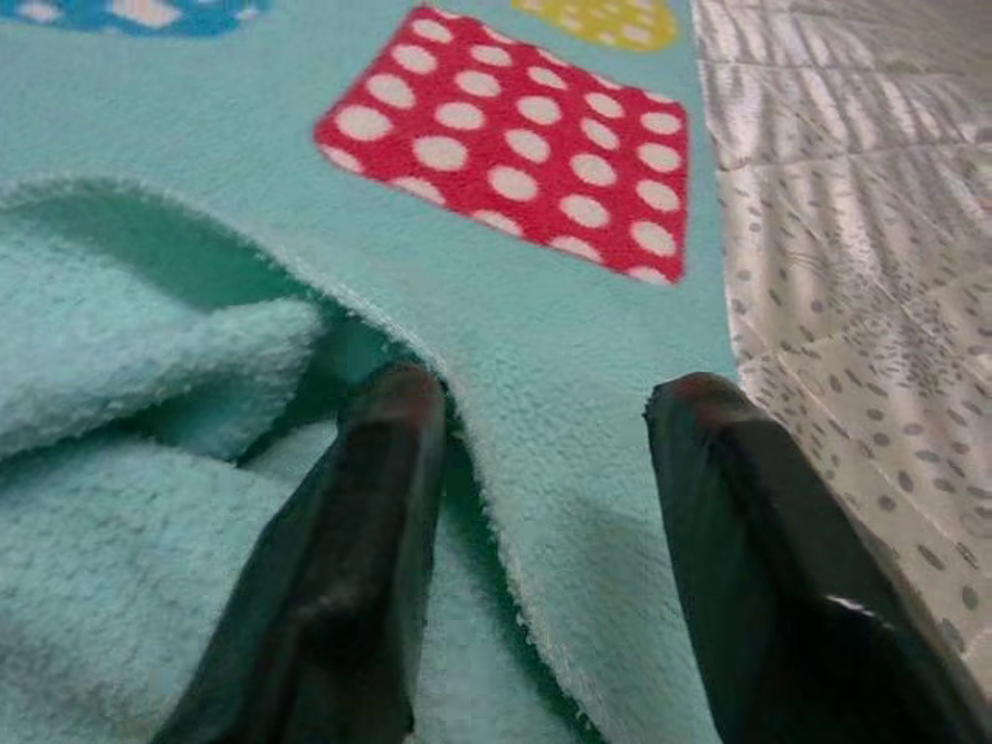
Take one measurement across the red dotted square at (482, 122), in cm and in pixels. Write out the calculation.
True span ≈ 13.5 cm
Endpoints: (362, 75), (686, 203)
Span in the image = √((686 - 362)² + (203 - 75)²) = 348 px
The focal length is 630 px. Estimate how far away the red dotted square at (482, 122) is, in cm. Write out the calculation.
Distance = focal length × true span / span in the image = 630 × 13.5 / 348 = 24.4 cm
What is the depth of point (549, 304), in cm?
18.6
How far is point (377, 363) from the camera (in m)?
0.103
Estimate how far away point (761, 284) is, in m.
0.239
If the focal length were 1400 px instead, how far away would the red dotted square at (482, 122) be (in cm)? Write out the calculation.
Distance = focal length × true span / span in the image = 1400 × 13.5 / 348 = 54.3 cm
